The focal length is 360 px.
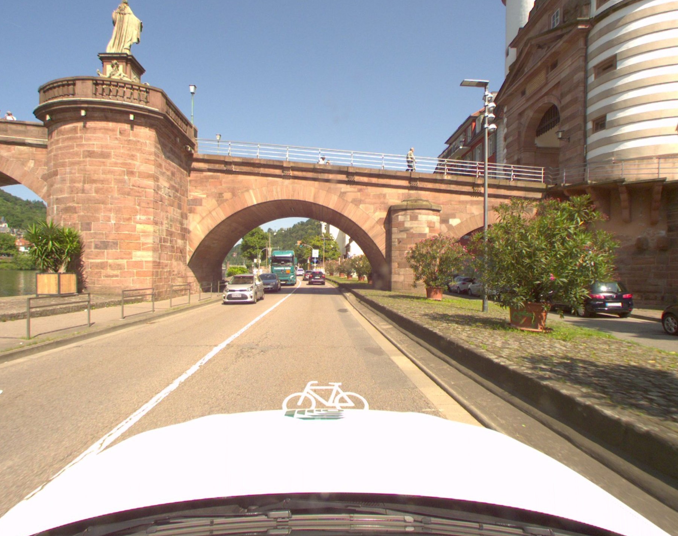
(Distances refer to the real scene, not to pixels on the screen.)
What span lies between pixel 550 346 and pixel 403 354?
229cm

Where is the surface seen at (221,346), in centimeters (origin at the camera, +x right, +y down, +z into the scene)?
(-242, 158, 722)

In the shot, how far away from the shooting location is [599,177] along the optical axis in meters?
20.1

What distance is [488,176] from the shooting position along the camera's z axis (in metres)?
11.8

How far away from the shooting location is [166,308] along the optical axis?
45.8ft

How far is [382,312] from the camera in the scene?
11.9 metres

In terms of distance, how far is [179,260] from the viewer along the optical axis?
63.9ft

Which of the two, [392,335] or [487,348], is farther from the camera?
[392,335]

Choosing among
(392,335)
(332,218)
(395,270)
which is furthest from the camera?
(332,218)

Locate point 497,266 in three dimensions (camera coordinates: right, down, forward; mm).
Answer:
(3168, -37, 7649)

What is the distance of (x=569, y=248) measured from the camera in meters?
6.85

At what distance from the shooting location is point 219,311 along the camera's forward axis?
563 inches

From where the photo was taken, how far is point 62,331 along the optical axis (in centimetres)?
833

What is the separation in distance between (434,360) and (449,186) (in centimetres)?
1664

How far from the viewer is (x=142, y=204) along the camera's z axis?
628 inches

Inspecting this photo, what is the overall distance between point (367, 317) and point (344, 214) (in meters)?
10.1

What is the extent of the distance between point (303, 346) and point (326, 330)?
80.8 inches

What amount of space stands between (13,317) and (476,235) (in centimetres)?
1246

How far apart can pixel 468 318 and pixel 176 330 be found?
7.64 m

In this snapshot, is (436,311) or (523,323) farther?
(436,311)

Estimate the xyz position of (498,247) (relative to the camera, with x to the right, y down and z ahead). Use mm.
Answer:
(2919, -371, 7022)

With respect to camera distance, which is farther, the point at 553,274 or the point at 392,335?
the point at 392,335

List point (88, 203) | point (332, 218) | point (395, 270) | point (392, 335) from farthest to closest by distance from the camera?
point (332, 218), point (395, 270), point (88, 203), point (392, 335)
